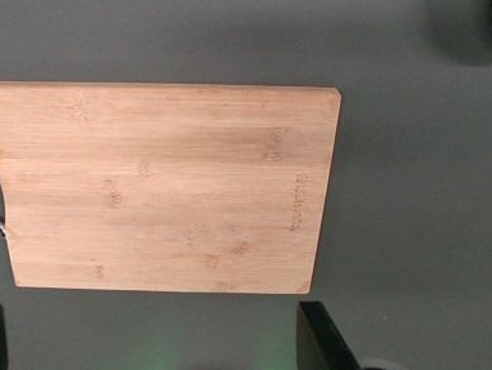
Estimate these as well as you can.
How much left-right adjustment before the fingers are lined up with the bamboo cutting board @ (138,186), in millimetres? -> Left by 36 millimetres.
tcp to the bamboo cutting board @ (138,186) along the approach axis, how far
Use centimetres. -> 33.4 centimetres.
